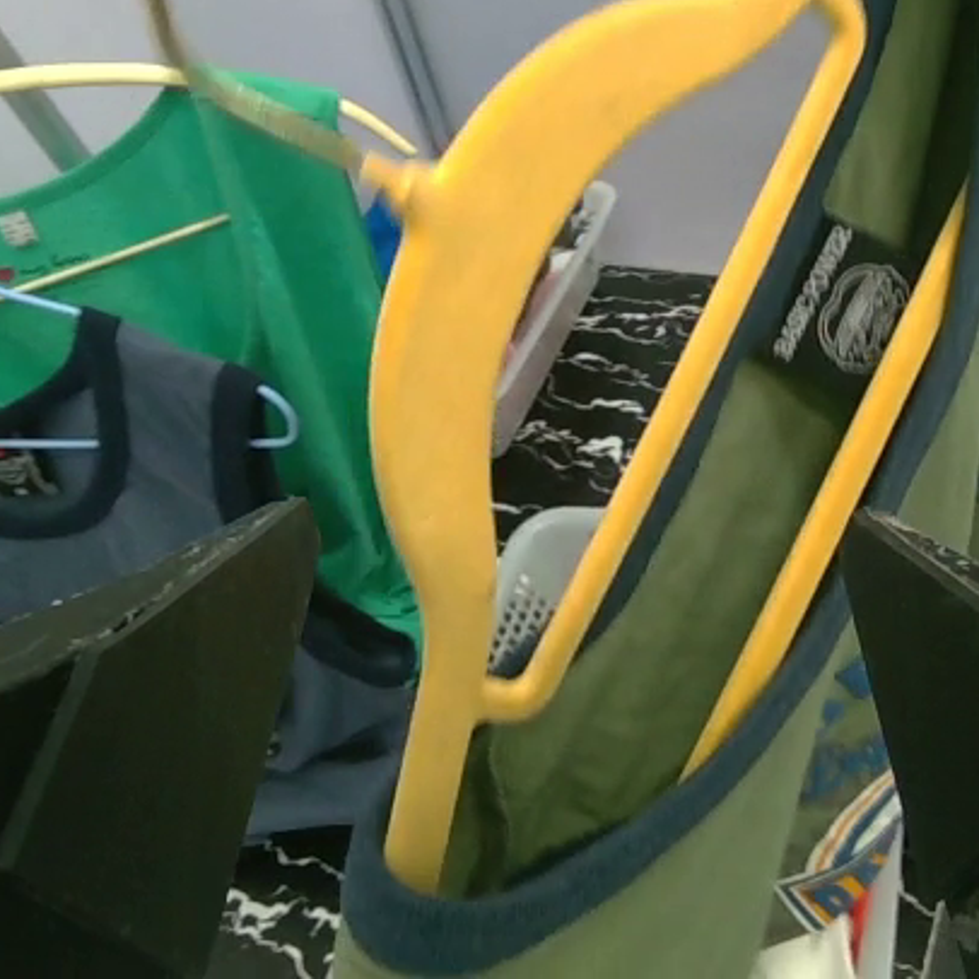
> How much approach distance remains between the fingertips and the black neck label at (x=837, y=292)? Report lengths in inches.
Roughly 2.9 in
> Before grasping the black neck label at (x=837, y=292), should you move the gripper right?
Yes
